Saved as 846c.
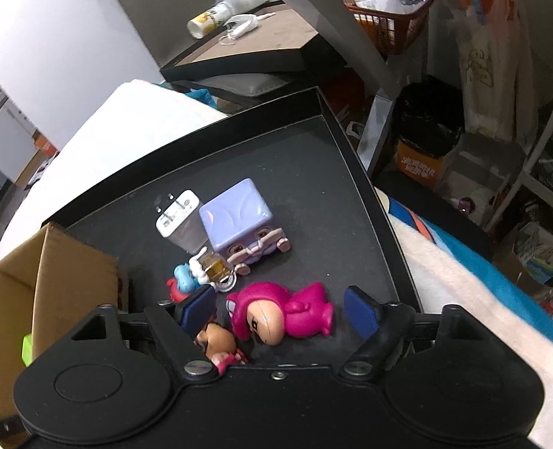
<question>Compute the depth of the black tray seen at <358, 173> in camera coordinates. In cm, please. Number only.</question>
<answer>19.6</answer>
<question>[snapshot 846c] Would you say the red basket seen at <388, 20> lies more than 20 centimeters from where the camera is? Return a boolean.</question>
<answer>true</answer>
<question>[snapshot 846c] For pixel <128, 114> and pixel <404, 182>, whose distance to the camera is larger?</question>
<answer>pixel <404, 182></answer>
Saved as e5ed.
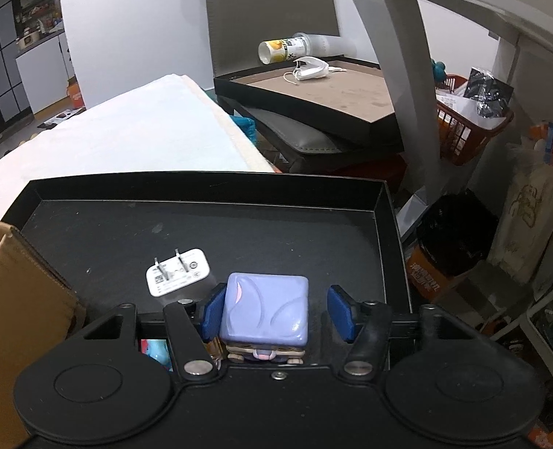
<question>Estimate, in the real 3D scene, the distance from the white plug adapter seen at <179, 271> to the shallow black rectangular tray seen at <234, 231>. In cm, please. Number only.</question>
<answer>8.1</answer>
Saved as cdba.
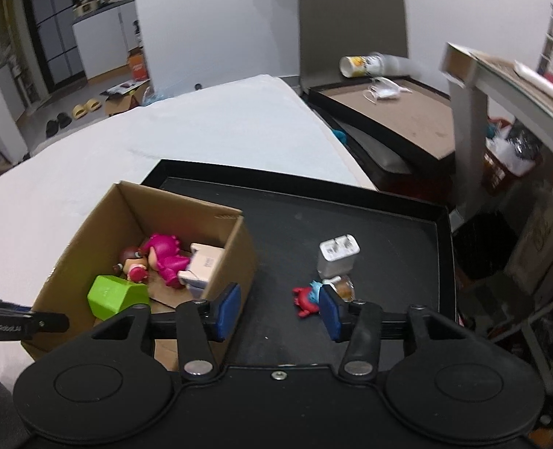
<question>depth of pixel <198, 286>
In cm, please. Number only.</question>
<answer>25.1</answer>
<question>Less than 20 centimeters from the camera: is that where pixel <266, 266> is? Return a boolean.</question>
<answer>false</answer>
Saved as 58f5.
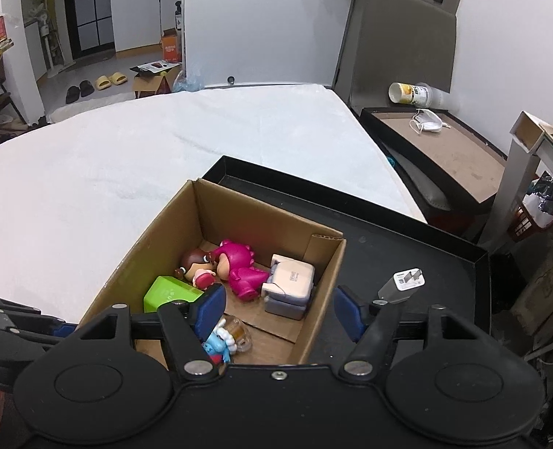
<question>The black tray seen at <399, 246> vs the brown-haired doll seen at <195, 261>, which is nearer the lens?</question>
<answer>brown-haired doll</answer>
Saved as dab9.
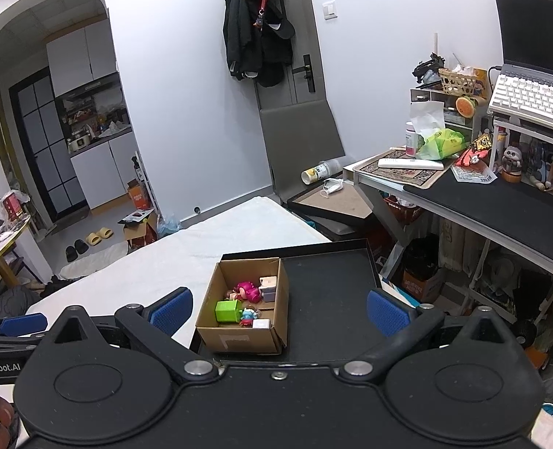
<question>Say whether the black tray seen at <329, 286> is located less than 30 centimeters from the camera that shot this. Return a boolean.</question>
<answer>false</answer>
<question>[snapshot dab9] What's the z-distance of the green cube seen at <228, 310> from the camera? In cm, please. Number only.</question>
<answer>56.5</answer>
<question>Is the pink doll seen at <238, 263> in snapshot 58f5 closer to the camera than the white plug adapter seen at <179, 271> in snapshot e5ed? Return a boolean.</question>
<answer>false</answer>
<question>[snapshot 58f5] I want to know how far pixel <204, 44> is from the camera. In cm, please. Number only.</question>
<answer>123.8</answer>
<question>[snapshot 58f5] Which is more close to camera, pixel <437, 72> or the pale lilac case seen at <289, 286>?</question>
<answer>pale lilac case seen at <289, 286></answer>
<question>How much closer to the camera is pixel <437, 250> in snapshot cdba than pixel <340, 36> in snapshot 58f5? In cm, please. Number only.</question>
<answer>102.8</answer>
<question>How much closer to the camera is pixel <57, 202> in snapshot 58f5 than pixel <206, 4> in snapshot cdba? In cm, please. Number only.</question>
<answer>72.8</answer>
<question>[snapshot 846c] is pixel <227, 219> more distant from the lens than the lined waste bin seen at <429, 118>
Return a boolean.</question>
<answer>false</answer>
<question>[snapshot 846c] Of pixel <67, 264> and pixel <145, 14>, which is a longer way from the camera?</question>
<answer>pixel <145, 14></answer>
